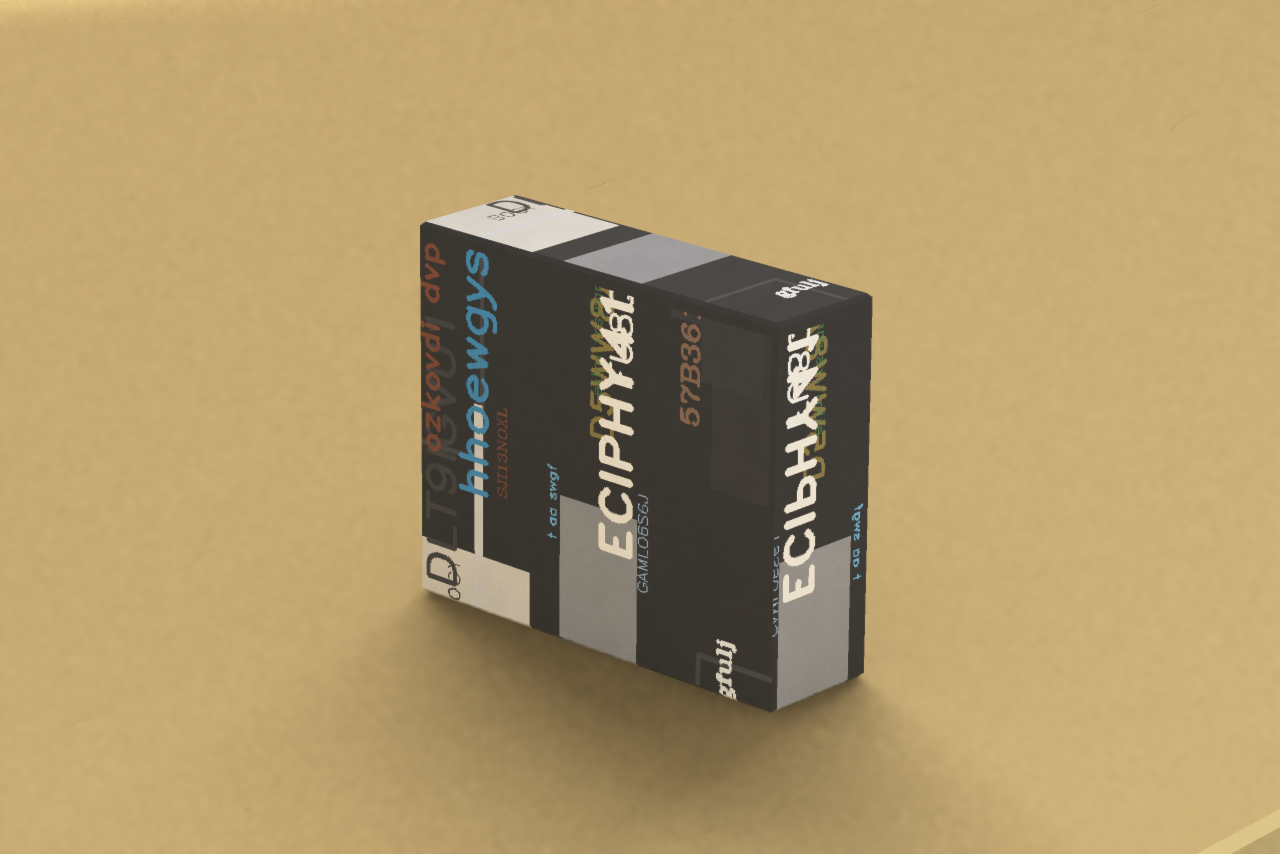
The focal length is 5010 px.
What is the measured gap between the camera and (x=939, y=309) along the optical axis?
1.152 m

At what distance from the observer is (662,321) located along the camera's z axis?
3.008 feet

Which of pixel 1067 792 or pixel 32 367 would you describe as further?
pixel 32 367

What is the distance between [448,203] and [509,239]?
28.7 cm

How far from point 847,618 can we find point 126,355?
0.805ft

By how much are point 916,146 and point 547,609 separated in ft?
1.155

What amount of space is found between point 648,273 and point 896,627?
91 mm

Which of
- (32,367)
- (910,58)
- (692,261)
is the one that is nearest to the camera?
(692,261)

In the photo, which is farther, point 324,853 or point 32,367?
point 32,367

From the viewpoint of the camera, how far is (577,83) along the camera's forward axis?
52.59 inches

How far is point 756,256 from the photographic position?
1.190 m

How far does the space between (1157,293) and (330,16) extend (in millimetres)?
325

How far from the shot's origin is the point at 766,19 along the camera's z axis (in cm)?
140.1

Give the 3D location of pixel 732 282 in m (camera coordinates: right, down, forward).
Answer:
(0.017, -0.027, 0.920)

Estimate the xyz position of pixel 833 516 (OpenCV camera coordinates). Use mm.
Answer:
(36, 16, 922)

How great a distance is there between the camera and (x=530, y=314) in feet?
3.086

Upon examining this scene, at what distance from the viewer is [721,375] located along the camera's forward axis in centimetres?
91.0

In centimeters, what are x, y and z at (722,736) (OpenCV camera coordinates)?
(1.5, 5.6, 91.2)

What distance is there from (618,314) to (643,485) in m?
0.033

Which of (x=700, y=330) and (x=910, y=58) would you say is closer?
(x=700, y=330)

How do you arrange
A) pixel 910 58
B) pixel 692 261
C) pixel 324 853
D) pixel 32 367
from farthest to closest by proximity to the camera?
1. pixel 910 58
2. pixel 32 367
3. pixel 692 261
4. pixel 324 853

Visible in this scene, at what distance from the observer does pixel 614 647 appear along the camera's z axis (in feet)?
3.105

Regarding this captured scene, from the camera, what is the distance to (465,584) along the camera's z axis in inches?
38.24
